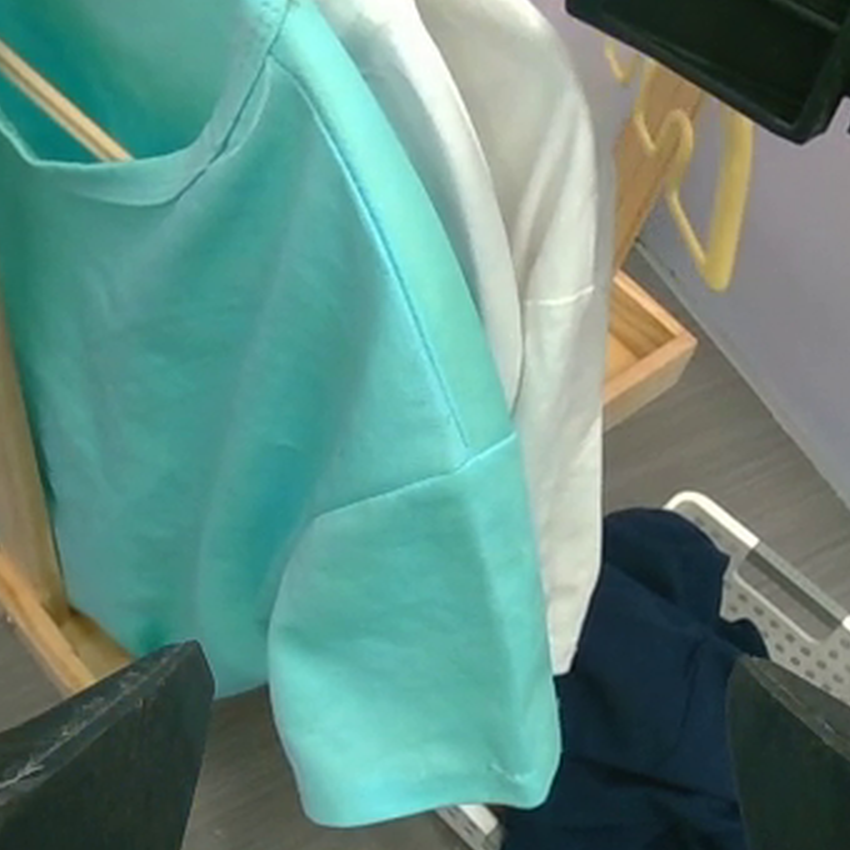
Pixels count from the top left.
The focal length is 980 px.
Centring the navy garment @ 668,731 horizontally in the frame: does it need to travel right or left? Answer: left
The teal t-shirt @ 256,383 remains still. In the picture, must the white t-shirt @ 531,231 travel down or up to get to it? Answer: down
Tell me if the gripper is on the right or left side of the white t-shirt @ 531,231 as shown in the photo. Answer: left
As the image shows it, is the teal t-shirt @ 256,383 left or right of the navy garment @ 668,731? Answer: left
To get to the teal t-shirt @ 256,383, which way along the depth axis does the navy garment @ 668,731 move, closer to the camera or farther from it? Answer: closer
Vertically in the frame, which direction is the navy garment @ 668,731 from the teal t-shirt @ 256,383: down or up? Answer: down
